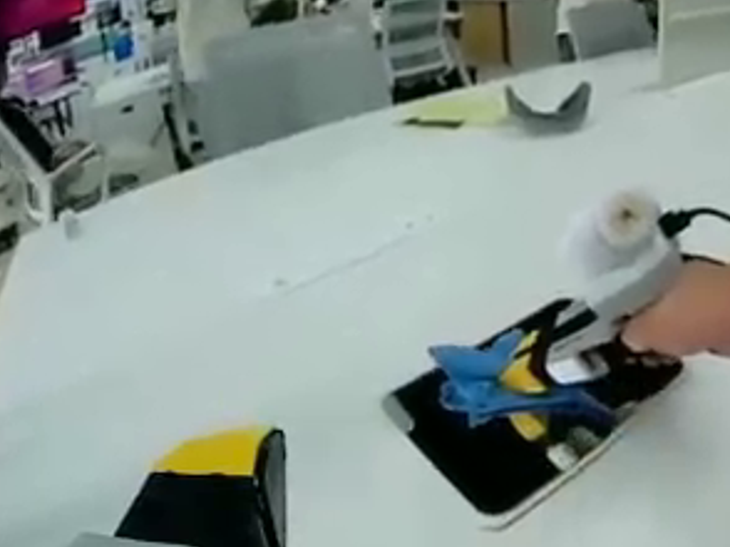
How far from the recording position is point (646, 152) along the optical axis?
80.6 cm

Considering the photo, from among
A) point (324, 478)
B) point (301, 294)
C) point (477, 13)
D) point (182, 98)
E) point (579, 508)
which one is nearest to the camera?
point (579, 508)

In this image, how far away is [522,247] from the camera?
0.631 meters

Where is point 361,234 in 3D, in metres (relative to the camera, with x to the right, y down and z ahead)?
(-0.005, -0.053, 0.737)

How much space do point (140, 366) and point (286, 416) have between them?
0.707 feet

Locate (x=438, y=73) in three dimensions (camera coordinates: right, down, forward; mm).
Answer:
(450, -1321, 3303)

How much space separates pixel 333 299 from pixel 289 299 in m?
0.059

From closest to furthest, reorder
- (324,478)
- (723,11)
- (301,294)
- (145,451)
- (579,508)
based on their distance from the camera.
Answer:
(579,508)
(324,478)
(145,451)
(301,294)
(723,11)

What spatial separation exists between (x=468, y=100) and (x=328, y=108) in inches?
13.94

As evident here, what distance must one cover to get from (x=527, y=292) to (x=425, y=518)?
290 millimetres

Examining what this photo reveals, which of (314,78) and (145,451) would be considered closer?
(145,451)

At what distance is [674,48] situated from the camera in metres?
1.075

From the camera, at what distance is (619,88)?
3.813ft

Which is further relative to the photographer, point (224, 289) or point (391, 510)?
point (224, 289)

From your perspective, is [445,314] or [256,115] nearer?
[445,314]

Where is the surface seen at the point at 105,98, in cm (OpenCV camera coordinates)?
(-153.7, -88.7, 262.0)

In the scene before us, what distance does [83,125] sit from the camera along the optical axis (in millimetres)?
2496

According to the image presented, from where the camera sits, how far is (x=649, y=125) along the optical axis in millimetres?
911

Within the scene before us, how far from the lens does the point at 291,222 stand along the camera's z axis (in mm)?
816

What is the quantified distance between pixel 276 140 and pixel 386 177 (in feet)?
1.378

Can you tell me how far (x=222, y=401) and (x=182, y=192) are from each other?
62.9cm

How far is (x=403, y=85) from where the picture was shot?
3.212m

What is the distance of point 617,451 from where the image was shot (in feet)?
1.178
